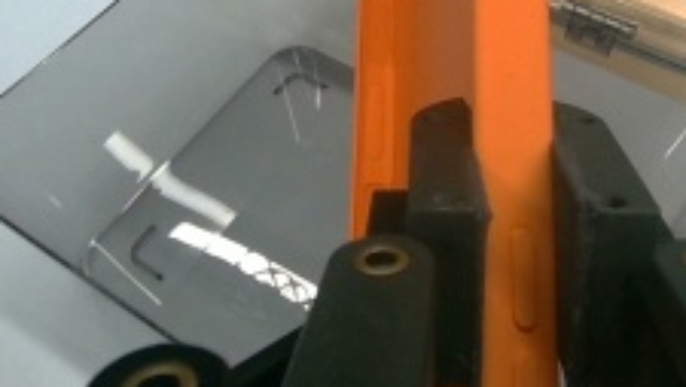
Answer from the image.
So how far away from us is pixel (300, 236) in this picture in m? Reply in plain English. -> It's roughly 0.318 m from the lens.
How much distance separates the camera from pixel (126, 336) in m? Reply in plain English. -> Pixel (126, 336) sits about 0.307 m away.
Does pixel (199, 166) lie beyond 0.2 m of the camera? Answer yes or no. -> Yes
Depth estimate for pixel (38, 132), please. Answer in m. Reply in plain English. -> I'd estimate 0.268 m.
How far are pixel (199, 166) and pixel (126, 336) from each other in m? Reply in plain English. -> They're about 0.085 m apart.
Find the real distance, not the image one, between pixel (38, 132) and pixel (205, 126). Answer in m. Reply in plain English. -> Close to 0.096 m.
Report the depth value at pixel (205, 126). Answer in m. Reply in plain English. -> Around 0.353 m.
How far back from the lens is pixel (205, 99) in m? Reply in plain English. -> Approximately 0.356 m.
